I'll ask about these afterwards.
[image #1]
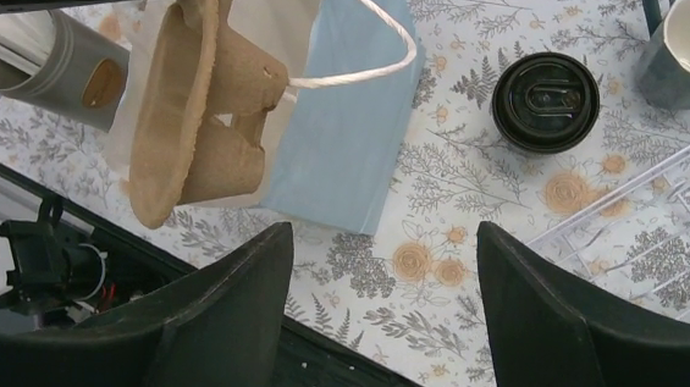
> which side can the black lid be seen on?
right
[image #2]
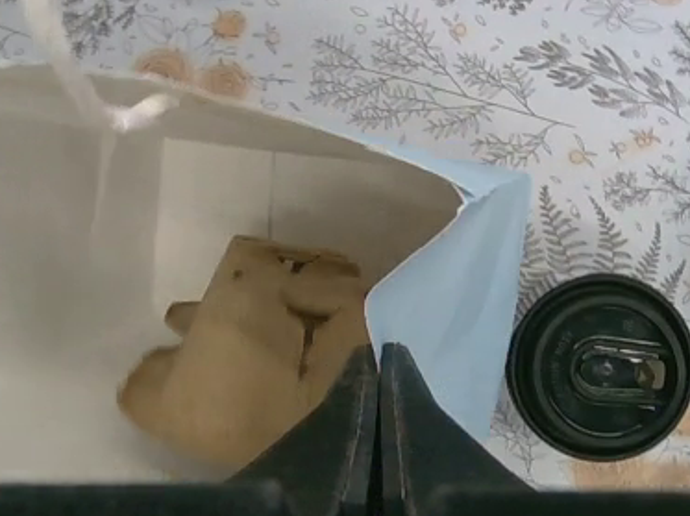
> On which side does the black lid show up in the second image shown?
right
